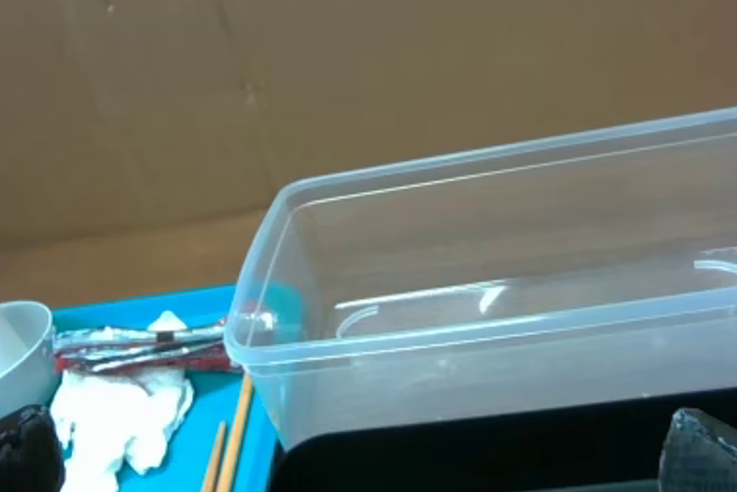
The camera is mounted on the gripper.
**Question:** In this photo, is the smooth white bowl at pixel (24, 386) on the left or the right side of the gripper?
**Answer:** left

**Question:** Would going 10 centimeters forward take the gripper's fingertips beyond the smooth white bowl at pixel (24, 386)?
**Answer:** No.

